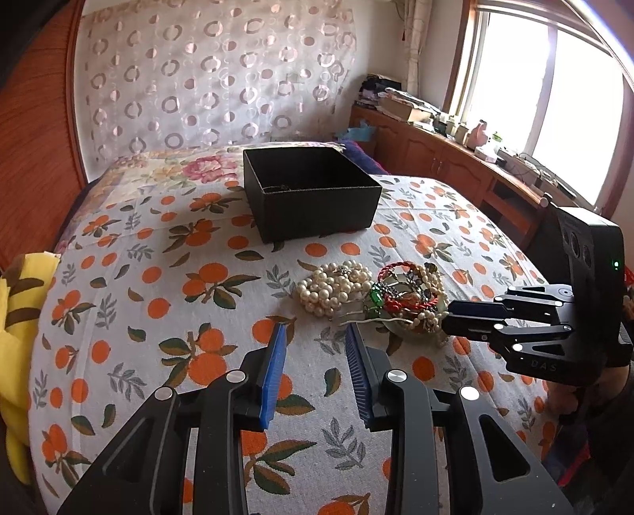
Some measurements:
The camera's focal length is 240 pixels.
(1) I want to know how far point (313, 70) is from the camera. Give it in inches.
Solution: Point (313, 70) sits about 60.6 in away.
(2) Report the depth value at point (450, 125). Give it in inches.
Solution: I'd say 55.6 in.
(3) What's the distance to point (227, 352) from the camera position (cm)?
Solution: I'd estimate 15.5 cm.
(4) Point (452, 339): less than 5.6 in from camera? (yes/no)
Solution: No
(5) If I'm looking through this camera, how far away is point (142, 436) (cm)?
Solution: Close to 4.5 cm.
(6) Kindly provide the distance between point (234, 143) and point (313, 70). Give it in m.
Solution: Roughly 0.930 m in a straight line.
